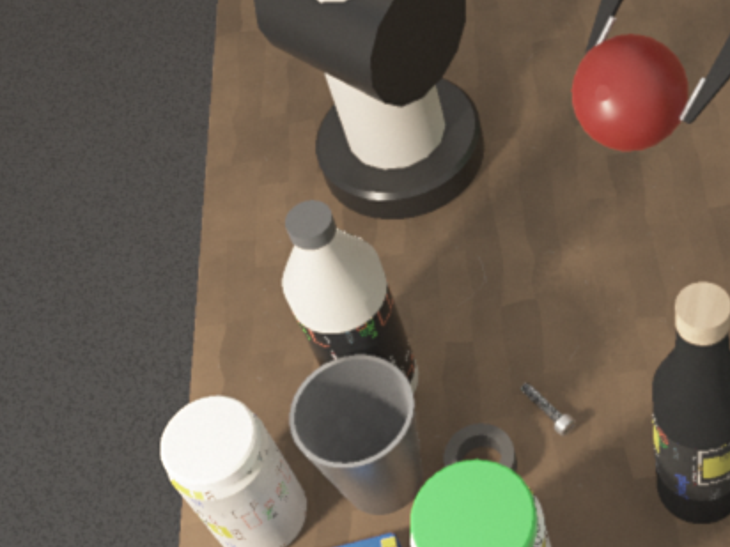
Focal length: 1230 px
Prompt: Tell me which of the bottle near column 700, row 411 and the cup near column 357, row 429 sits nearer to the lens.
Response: The bottle

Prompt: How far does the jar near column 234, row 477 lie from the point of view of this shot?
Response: 30.9 inches

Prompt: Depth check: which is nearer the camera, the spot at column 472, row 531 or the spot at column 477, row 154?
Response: The spot at column 472, row 531

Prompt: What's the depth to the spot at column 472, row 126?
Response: 40.1 inches

